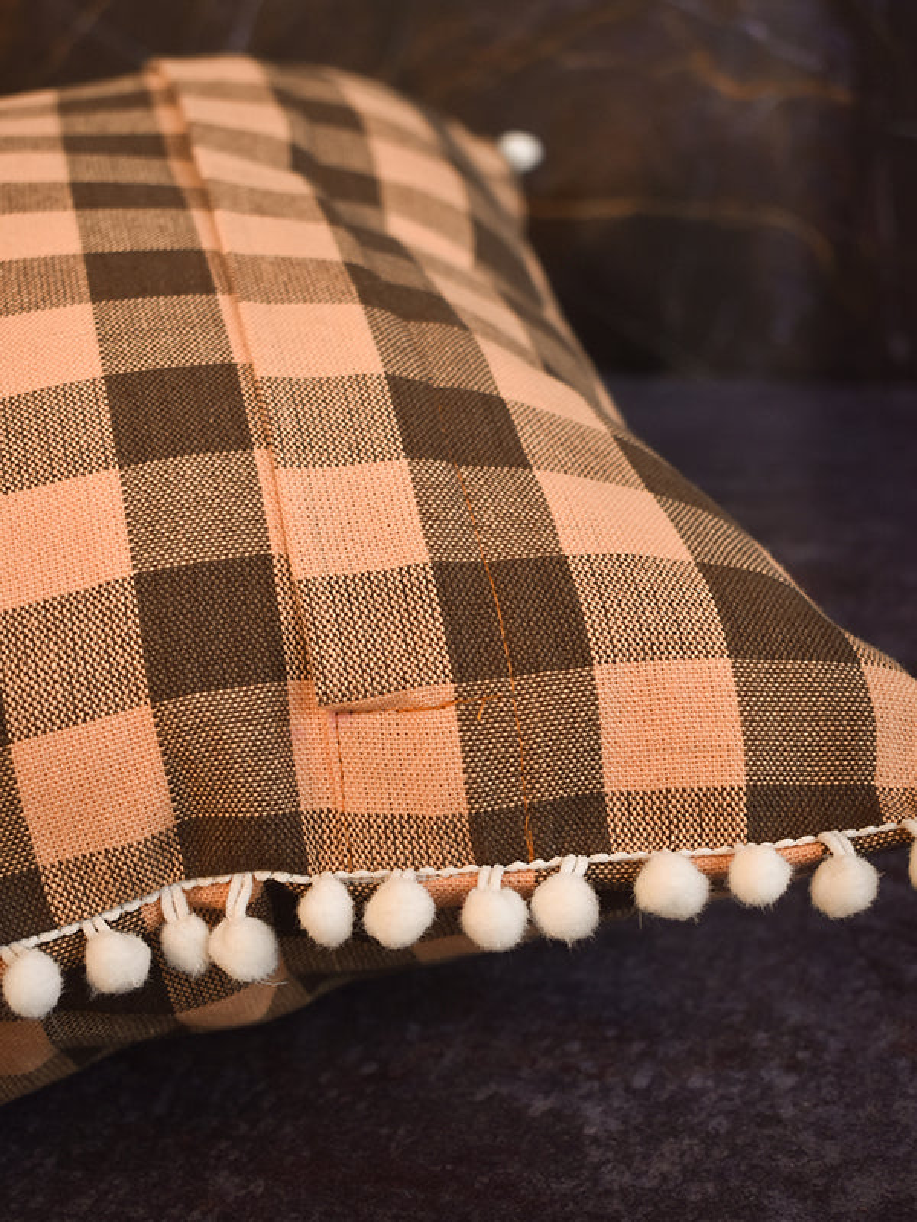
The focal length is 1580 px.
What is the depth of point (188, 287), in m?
0.29
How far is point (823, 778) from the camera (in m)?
0.25
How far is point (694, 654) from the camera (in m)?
0.25
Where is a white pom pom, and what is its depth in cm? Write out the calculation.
Location: (566, 908)
Edges: (546, 879), (586, 937)
Size in the image = √((586 − 546)² + (937 − 879)²) = 70 px
Actual size ≈ 1.1 cm
Depth = focal length × actual size / size in the image = 1580 × 1.1 / 70 = 24.8 cm
